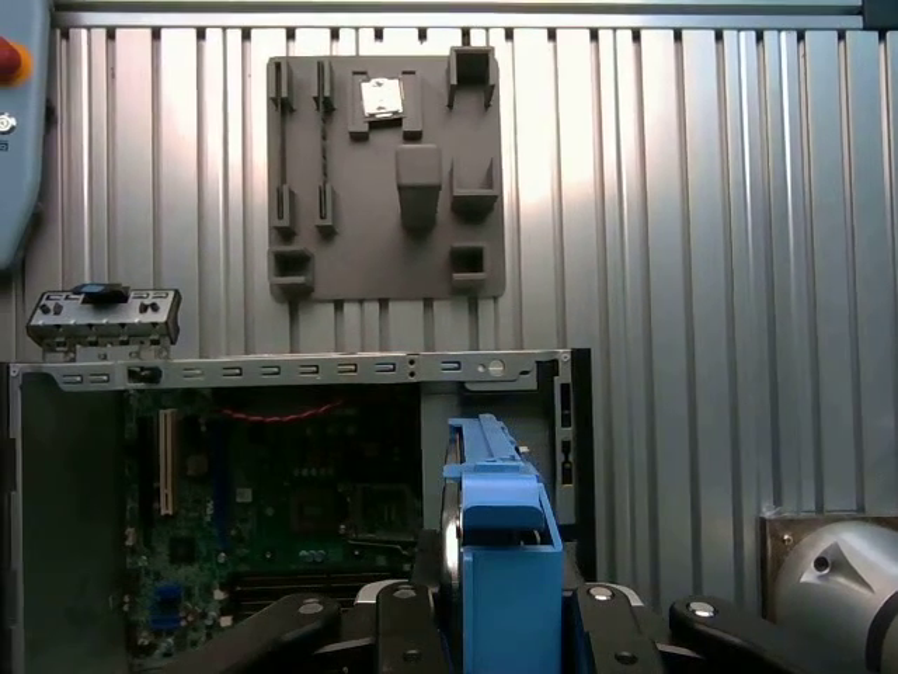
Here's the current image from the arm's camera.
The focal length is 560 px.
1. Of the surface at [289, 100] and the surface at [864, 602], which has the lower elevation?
the surface at [289, 100]
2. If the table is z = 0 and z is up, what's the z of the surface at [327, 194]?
approx. 1.2 inches
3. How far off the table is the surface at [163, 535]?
approx. 0.8 inches
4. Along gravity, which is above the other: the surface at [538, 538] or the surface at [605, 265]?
the surface at [538, 538]
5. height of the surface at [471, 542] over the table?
approx. 15.0 inches
